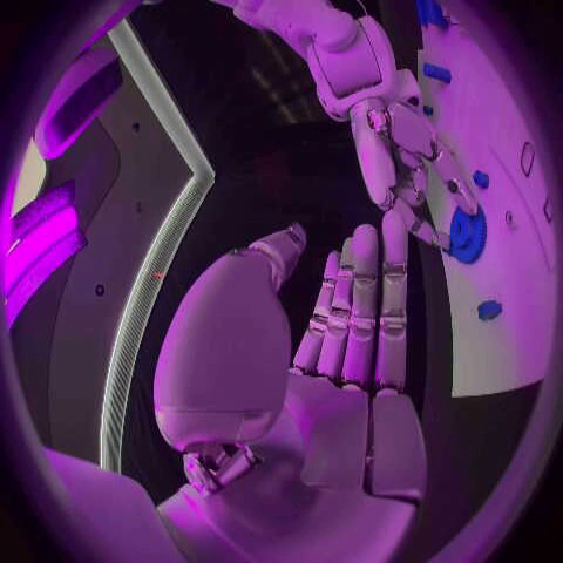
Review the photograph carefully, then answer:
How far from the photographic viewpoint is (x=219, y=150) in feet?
4.60

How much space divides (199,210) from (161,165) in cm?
52.8

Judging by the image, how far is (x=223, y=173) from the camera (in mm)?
1461

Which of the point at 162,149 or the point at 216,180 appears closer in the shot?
the point at 162,149

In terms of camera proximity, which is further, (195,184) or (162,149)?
(195,184)

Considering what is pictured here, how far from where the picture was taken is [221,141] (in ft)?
4.37

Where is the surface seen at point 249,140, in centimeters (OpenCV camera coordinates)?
(-36.0, -111.9, 130.6)

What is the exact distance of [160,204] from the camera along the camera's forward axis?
111.0cm

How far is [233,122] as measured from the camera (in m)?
1.20

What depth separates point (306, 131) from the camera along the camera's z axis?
3.789 feet

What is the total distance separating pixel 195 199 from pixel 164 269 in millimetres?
620

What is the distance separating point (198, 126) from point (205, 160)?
1.031 ft

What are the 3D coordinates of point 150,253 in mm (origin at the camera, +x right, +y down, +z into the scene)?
(-1204, -194, 1096)

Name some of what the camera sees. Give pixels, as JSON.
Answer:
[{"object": "gear", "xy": [467, 231]}]

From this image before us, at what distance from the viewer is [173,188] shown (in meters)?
1.17

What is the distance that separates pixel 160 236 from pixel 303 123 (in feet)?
4.95

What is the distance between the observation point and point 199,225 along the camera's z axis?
49.30 inches
